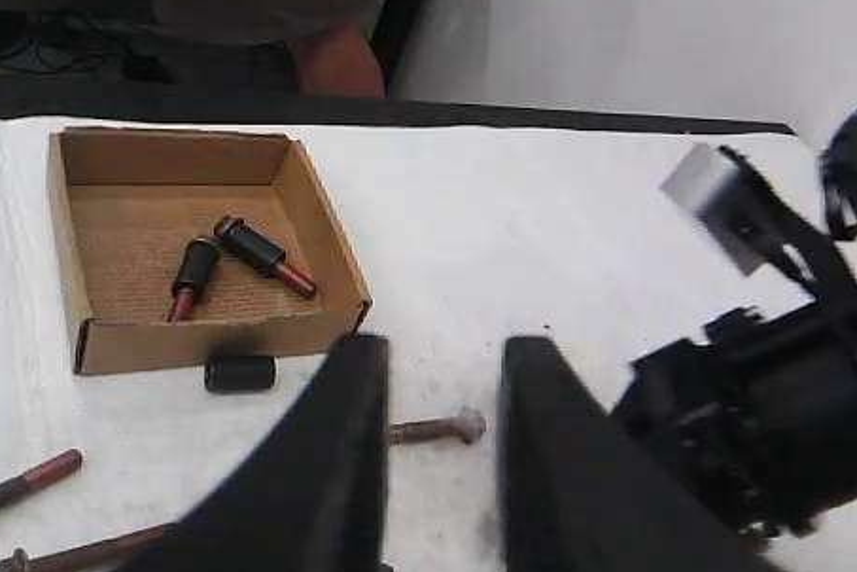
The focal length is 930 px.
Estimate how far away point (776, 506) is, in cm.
30.5
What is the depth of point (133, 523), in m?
0.41
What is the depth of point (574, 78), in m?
1.28
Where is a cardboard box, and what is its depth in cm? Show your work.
Pixel: (135, 194)
Endpoints: (60, 254), (338, 226)
Apparent span = sqrt((338 - 60)^2 + (254 - 226)^2) = 279 px
True span: about 15.7 cm
Depth = focal length * true span / apparent span = 930 * 15.7 / 279 = 52.3 cm
